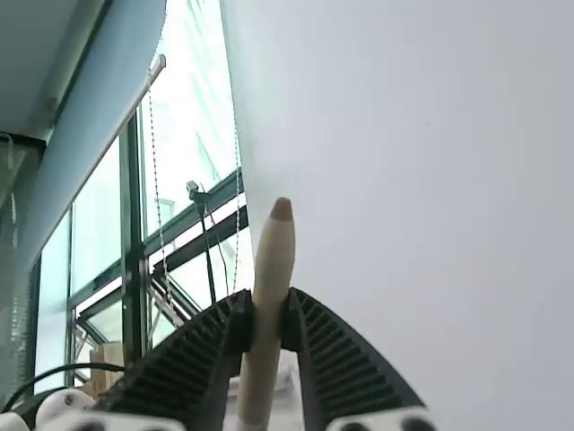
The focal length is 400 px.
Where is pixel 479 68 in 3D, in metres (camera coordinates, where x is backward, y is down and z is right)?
(-0.528, -0.191, 0.240)

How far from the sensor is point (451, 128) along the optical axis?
55.7 centimetres

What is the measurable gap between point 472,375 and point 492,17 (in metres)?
0.45

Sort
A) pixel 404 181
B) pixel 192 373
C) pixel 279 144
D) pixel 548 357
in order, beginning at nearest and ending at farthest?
1. pixel 192 373
2. pixel 548 357
3. pixel 404 181
4. pixel 279 144

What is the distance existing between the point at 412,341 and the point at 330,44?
1.753 ft

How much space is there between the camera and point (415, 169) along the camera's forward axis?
0.59m

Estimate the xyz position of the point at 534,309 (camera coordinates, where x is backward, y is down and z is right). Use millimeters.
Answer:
(-457, 105, 271)

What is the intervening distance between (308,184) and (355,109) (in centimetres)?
16.4

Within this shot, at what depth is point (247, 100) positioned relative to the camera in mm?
936

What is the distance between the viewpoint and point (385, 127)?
25.32 inches

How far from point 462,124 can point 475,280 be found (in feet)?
0.68

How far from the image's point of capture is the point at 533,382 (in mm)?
449

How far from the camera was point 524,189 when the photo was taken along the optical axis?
474 millimetres

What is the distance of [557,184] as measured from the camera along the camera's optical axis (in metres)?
0.45

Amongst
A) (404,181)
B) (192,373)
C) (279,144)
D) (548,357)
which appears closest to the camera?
(192,373)

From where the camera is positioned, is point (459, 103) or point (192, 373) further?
point (459, 103)

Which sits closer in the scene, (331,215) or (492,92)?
(492,92)

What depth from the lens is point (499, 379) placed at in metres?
0.48

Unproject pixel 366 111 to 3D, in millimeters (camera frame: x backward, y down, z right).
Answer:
(-675, -174, 120)

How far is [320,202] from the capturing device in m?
0.74

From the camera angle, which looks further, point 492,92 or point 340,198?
point 340,198

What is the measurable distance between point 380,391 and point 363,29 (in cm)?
70.6

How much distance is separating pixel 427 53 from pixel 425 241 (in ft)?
0.90
